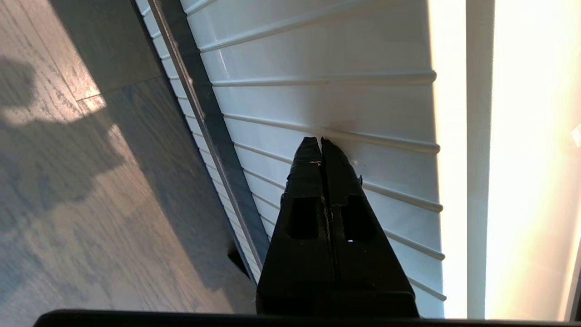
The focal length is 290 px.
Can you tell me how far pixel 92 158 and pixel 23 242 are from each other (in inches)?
5.03

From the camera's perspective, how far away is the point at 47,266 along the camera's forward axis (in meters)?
0.38

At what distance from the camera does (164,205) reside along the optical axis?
455mm

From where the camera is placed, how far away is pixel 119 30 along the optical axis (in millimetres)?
371

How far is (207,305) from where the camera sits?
53.7cm

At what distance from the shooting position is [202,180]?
484 millimetres

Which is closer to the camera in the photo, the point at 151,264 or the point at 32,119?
the point at 32,119

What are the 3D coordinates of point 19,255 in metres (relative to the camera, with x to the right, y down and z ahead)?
(-0.338, 0.112, 0.357)

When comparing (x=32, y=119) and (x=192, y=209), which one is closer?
(x=32, y=119)

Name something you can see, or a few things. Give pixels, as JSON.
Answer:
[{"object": "long dark bar handle", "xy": [213, 132]}]

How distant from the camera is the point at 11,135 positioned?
0.33 meters

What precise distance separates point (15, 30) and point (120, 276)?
340 mm

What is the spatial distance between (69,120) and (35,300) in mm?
240

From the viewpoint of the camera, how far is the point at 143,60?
0.40 metres

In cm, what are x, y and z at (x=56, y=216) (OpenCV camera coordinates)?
(-30.5, 6.8, 37.3)

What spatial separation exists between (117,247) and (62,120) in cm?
19.2

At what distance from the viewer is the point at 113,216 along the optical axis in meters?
0.41
